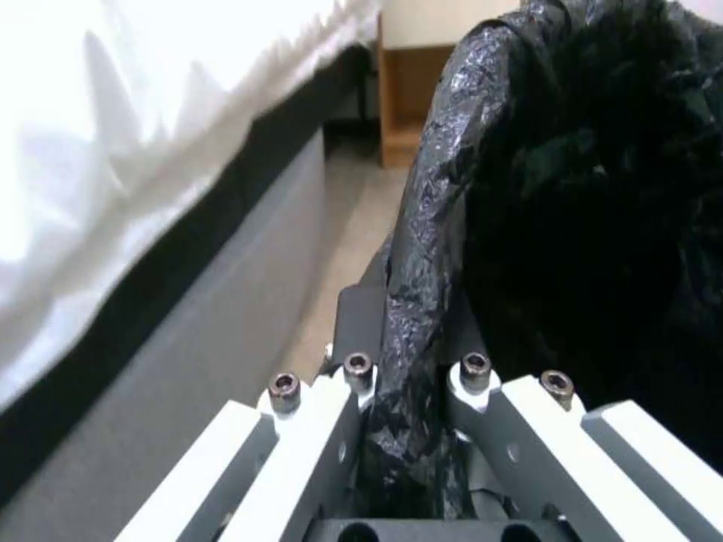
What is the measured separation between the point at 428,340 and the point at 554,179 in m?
0.118

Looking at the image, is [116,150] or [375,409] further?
[116,150]

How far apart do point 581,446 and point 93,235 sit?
293mm

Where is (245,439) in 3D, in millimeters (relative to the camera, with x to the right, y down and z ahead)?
(-26, 28, 83)

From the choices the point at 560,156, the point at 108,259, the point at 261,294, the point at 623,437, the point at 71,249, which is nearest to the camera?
the point at 623,437

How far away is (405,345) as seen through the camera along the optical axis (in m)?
0.095

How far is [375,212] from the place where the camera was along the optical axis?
98.8 centimetres

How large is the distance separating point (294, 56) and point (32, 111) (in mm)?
377

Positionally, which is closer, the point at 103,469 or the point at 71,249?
the point at 71,249

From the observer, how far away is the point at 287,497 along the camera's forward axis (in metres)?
0.068

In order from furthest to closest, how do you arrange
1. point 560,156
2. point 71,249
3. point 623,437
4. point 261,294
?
1. point 261,294
2. point 71,249
3. point 560,156
4. point 623,437

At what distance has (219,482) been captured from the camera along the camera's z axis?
7.4 centimetres

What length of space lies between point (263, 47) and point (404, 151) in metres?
0.787

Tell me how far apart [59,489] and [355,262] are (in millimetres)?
591

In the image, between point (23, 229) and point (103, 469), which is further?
point (103, 469)

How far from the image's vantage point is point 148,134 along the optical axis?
287 millimetres

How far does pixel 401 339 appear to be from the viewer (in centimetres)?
9.6

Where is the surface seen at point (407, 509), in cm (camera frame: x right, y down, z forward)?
(1.1, 4.3, 9.0)

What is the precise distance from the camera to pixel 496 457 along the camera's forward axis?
0.295 feet

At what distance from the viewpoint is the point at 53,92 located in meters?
0.212

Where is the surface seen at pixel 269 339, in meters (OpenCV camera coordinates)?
(-0.152, 0.078, 0.595)

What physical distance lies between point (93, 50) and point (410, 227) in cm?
24.7

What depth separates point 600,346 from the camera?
216mm
